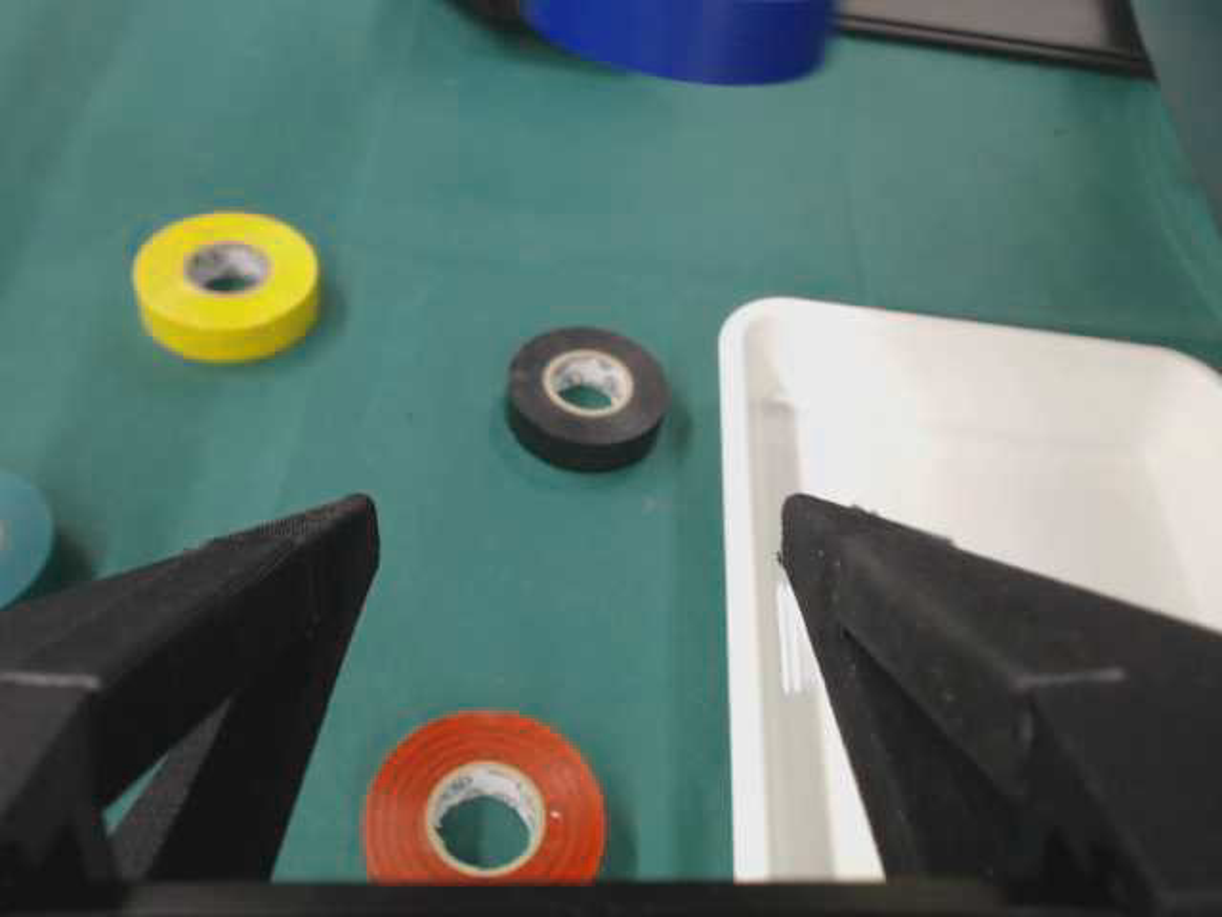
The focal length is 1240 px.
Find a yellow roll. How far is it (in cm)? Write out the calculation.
Pixel: (226, 281)
Edge pixels: (136, 287), (317, 287)
Span in the image = 317 - 136 = 181 px
Actual span ≈ 7.1 cm
Distance = focal length * actual span / span in the image = 1240 * 7.1 / 181 = 48.6 cm
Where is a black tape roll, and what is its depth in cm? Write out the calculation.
Pixel: (575, 438)
Edge pixels: (508, 398), (669, 398)
Span in the image = 669 - 508 = 161 px
Actual span ≈ 6.4 cm
Distance = focal length * actual span / span in the image = 1240 * 6.4 / 161 = 49.3 cm
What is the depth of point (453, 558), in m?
0.449
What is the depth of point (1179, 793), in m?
0.078
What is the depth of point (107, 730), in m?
0.087
